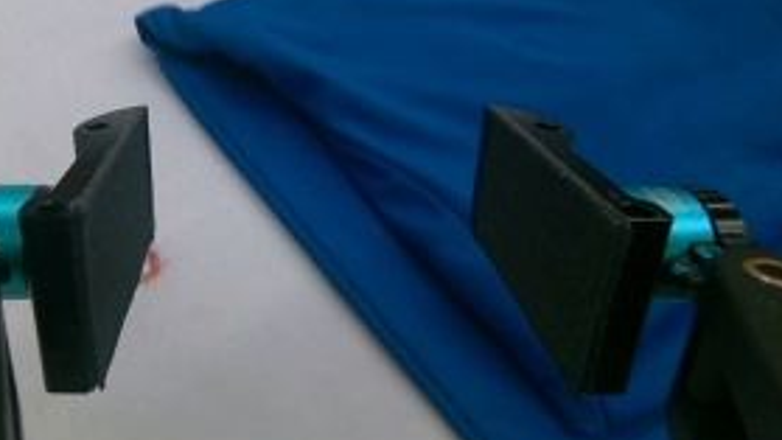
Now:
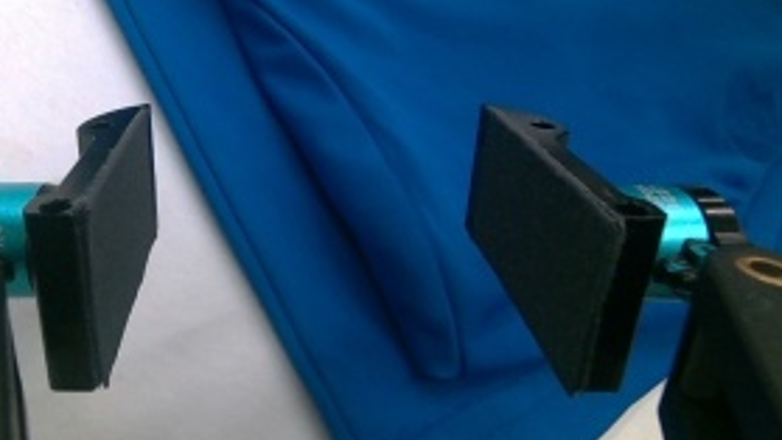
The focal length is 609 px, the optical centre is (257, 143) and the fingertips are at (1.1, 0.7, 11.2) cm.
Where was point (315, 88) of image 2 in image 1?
[423, 206]
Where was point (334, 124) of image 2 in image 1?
[446, 234]
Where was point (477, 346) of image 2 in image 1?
[616, 402]
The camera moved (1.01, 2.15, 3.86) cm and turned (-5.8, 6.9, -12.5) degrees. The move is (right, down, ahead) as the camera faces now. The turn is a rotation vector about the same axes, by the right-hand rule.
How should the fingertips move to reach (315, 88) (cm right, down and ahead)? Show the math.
Same point in image 1: (423, 206)
Lens distortion: small
Corrected for the turn = (423, 206) rotated by (5.8, -6.9, 12.5) degrees = (336, 169)
Disparity in y = 169 - 88 = 81 px
Pixels from centre = 169 - 143 = 26 px
Depth = (focal length × move down - pixels from centre × move ahead) / disparity = (609 × 2.15 - 26 × 3.86) / 81 = (1309.35 - 100.36) / 81 = 1208.99 / 81 = 14.9 cm
Right of the camera = (x - centre x) × depth / focal length = (315 - 257) × 14.9 / 609 = 1.4 cm
Down from the camera = (y - centre y) × depth / focal length = (88 - 143) × 14.9 / 609 = -1.3 cm
Offset = (right, down, depth) - fingertips = (1.4, -1.3, 14.9) - (1.1, 0.7, 11.2) = (0.3, -2.0, 3.7) cm
Would closing now pinch that exact spot? no
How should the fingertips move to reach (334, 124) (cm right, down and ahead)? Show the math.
Same point in image 1: (446, 234)
Lens distortion: small
Corrected for the turn = (446, 234) rotated by (5.8, -6.9, 12.5) degrees = (350, 200)
Disparity in y = 200 - 124 = 76 px
Pixels from centre = 200 - 143 = 57 px
Depth = (focal length × move down - pixels from centre × move ahead) / disparity = (609 × 2.15 - 57 × 3.86) / 76 = (1309.35 - 220.02) / 76 = 1089.33 / 76 = 14.3 cm
Right of the camera = (x - centre x) × depth / focal length = (334 - 257) × 14.3 / 609 = 1.8 cm
Down from the camera = (y - centre y) × depth / focal length = (124 - 143) × 14.3 / 609 = -0.4 cm
Offset = (right, down, depth) - fingertips = (1.8, -0.4, 14.3) - (1.1, 0.7, 11.2) = (0.7, -1.1, 3.1) cm
Would closing now pinch that exact spot? no
